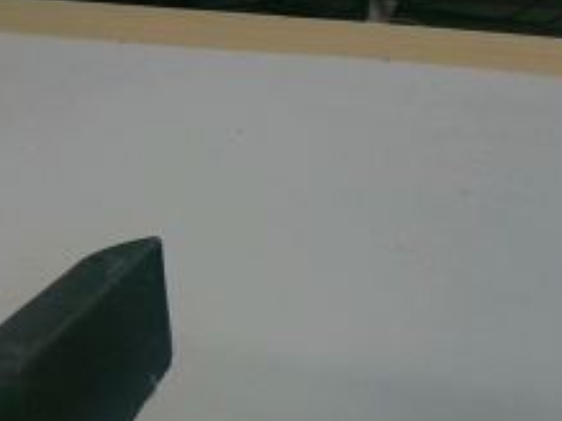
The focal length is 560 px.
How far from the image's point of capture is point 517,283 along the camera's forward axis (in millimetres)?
237

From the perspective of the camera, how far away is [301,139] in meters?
0.327

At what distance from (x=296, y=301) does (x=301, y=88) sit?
0.550ft

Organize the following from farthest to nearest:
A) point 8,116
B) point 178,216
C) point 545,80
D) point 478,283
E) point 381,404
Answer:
point 8,116 → point 545,80 → point 178,216 → point 478,283 → point 381,404

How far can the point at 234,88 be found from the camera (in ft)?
1.229

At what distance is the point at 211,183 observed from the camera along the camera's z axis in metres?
0.311

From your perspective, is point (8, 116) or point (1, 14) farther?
point (1, 14)

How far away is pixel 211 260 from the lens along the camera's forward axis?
27.2cm

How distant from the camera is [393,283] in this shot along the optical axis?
247mm

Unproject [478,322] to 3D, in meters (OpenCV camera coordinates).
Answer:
(0.084, 0.047, 0.226)

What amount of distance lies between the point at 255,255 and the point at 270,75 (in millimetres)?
156

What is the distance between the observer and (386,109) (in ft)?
1.111

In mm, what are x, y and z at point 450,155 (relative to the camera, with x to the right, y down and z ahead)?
(94, -31, 302)

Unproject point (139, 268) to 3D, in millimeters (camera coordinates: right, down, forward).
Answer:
(-21, 9, 86)

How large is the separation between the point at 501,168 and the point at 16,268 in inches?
9.82

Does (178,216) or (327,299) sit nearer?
(327,299)

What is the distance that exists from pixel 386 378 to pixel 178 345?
0.290 feet

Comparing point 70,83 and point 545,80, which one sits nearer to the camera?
point 545,80

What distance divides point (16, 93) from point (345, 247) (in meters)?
0.264

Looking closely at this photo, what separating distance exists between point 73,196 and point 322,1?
1.665 meters

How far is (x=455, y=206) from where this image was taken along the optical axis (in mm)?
274

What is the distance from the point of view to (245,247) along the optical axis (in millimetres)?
274

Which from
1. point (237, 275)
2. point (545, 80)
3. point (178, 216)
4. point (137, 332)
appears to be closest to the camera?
point (137, 332)
